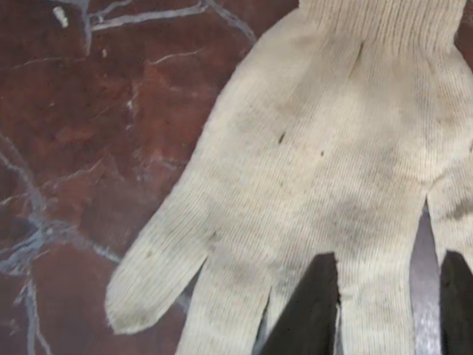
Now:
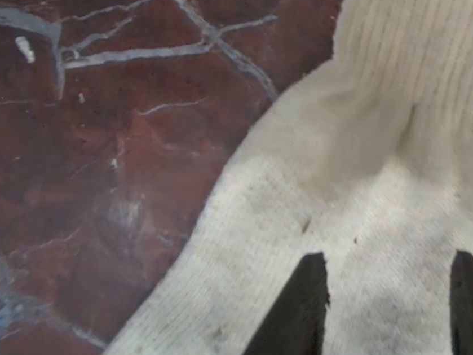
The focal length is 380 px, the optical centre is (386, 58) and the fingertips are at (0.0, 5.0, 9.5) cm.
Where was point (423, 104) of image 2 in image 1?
[369, 40]
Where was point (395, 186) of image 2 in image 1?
[351, 108]
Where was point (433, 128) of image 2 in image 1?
[377, 58]
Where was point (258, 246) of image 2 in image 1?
[244, 159]
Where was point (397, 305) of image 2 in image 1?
[357, 205]
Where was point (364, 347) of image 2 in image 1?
[332, 240]
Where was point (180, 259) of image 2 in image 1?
[183, 176]
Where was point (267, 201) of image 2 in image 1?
[251, 123]
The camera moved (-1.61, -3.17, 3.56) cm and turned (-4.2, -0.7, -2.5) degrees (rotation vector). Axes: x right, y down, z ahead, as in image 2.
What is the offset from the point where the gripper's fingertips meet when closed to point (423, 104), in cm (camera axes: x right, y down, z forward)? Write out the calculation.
In image 1: (369, 40)
Lens distortion: small
Corrected for the turn = (369, 40) rotated by (4.2, 0.7, 2.5) degrees = (375, 11)
Shift in y = 11 - 104 = -93 px
Pixels from centre = 11 - 58 = -47 px
Depth = (focal length · move down - pixels from centre · move ahead) / shift = (380 · (-3.17) - (-47) · 3.56) / (-93) = (-1204.6 - (-167.32)) / (-93) = -1037.28 / (-93) = 11.2 cm
Right of the camera = (x - centre x) · depth / focal length = (423 - 386) · 11.2 / 380 = 1.1 cm
Down from the camera = (y - centre y) · depth / focal length = (104 - 58) · 11.2 / 380 = 1.4 cm
Offset = (right, down, depth) - fingertips = (1.1, 1.4, 11.2) - (0.0, 5.0, 9.5) = (1.1, -3.6, 1.7) cm
If I closed now, would that point be between the fingertips? no
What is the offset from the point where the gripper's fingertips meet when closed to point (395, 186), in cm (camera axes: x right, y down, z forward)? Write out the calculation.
In image 1: (351, 108)
Lens distortion: small
Corrected for the turn = (351, 108) rotated by (4.2, 0.7, 2.5) degrees = (354, 78)
Shift in y = 78 - 186 = -108 px
Pixels from centre = 78 - 58 = 20 px
Depth = (focal length · move down - pixels from centre · move ahead) / shift = (380 · (-3.17) - 20 · 3.56) / (-108) = (-1204.6 - 71.2) / (-108) = -1275.8 / (-108) = 11.8 cm
Right of the camera ≈ 0.3 cm
Down from the camera ≈ 3.7 cm
Offset = (right, down, depth) - fingertips = (0.3, 3.7, 11.8) - (0.0, 5.0, 9.5) = (0.3, -1.3, 2.3) cm
If I closed now, would that point be between the fingertips? no
